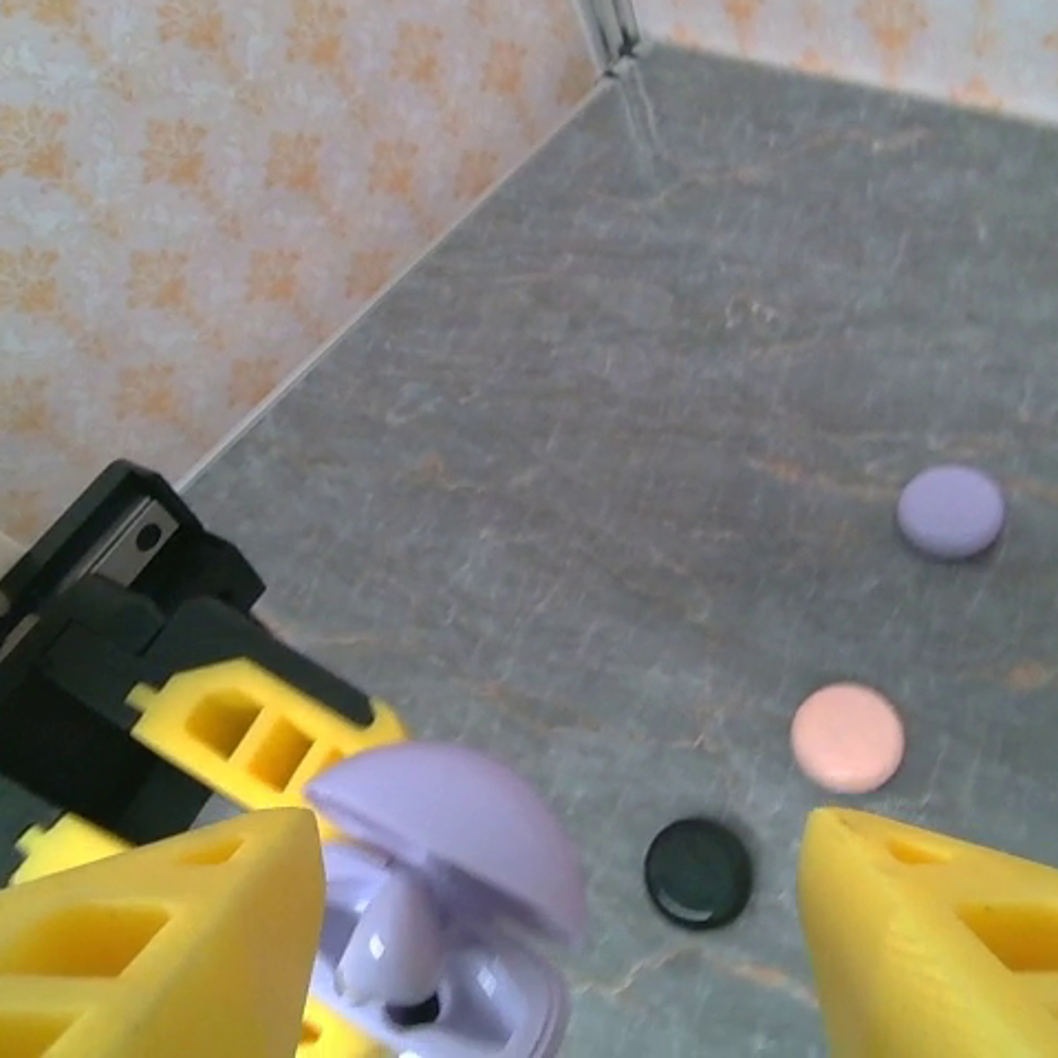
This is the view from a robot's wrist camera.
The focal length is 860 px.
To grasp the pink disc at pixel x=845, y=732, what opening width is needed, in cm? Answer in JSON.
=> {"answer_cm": 4.8}
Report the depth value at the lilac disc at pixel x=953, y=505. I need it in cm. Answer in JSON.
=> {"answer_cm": 42.9}
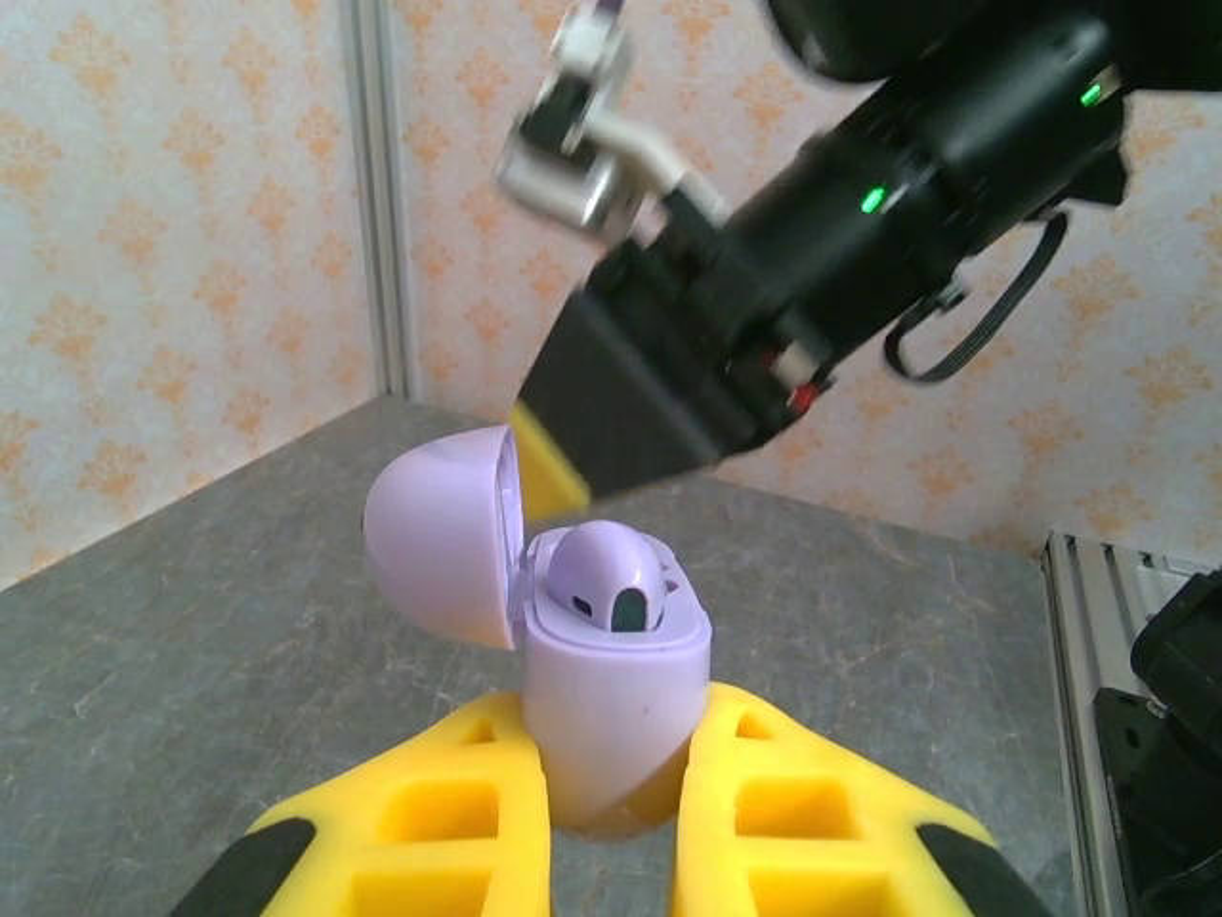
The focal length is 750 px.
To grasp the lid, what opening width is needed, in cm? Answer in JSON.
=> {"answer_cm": 1.9}
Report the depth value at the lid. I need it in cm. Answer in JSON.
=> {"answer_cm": 8.5}
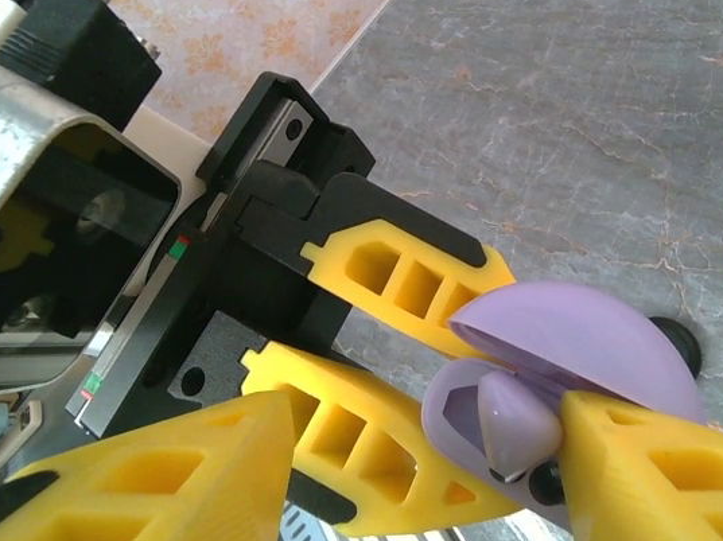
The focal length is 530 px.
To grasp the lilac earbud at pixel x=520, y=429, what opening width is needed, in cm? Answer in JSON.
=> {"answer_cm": 1.1}
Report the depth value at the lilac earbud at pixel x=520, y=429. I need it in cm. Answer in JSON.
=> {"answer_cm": 8.6}
